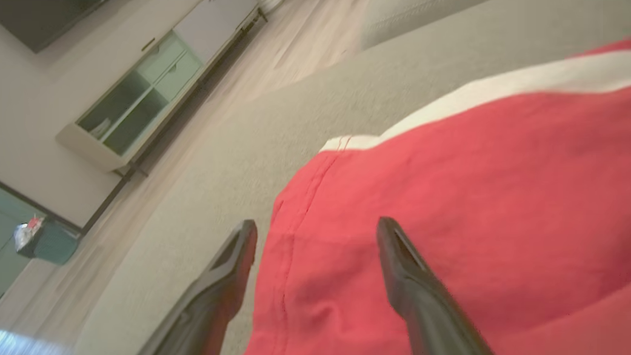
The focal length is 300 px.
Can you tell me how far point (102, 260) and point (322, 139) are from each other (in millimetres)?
1701

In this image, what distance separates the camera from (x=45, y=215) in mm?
1747

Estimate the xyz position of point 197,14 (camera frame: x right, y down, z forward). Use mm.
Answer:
(-903, -1245, 2367)

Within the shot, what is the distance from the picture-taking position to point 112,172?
2.055 meters

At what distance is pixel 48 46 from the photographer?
1.871m

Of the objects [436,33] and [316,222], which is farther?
[436,33]

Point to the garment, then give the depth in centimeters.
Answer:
[500,175], 10.2 centimeters

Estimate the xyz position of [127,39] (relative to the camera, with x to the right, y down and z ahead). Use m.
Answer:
(-1.396, -1.024, 2.266)

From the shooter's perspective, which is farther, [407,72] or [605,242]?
[407,72]

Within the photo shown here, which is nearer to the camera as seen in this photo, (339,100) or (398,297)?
(398,297)

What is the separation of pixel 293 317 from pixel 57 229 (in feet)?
7.448

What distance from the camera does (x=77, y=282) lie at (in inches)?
58.77

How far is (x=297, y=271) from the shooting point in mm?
123

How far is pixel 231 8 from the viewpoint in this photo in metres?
2.643

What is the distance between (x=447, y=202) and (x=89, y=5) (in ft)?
8.944

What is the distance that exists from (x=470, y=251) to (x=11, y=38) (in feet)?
8.534

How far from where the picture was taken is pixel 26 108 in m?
1.744

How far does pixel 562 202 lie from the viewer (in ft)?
0.291
